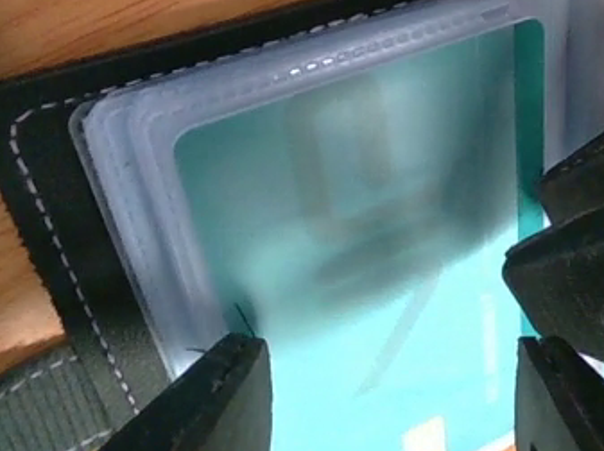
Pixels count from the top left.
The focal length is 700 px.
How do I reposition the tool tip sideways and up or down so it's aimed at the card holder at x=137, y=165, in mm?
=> left: 31 millimeters, up: 31 millimeters
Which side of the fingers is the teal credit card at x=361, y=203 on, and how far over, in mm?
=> left: 5 millimeters
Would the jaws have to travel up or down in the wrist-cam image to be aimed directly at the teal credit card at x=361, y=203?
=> up
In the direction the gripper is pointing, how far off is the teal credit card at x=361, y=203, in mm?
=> ~13 millimeters
